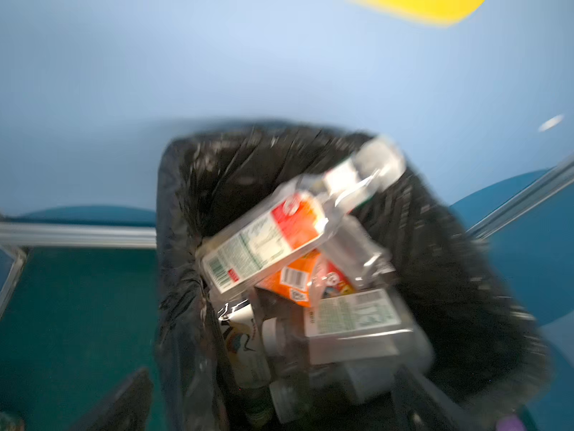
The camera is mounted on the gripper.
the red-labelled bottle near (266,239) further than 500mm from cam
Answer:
No
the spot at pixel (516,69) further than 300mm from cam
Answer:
Yes
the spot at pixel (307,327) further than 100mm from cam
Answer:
Yes
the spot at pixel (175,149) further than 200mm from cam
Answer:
Yes
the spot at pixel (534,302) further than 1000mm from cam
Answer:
No
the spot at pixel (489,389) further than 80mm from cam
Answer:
Yes
